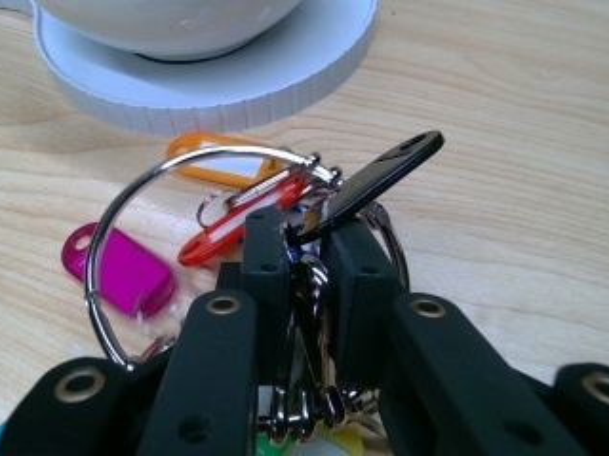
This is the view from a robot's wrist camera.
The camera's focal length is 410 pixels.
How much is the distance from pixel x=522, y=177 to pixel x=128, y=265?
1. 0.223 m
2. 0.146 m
2.
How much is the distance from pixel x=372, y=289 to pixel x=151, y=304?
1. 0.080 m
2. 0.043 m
1.
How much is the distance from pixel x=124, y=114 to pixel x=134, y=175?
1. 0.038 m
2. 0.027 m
2.
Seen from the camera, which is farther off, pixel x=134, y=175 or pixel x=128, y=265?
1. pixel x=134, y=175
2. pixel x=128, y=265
1.
